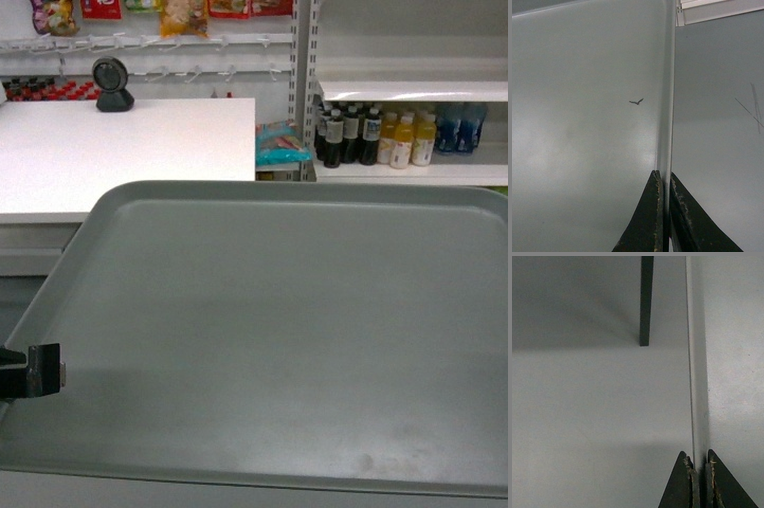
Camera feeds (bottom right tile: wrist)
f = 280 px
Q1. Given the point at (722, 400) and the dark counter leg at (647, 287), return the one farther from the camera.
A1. The dark counter leg at (647, 287) is the more distant one.

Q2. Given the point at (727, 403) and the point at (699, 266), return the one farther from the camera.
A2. The point at (699, 266) is the more distant one.

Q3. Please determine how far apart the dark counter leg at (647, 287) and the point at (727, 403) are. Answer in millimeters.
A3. I'd say 835 millimetres.

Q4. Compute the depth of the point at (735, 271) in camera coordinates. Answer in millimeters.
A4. It's roughly 124 millimetres from the lens.

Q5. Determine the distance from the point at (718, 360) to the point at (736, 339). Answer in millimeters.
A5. 11 millimetres or so.

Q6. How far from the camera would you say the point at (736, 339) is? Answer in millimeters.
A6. It's about 113 millimetres away.

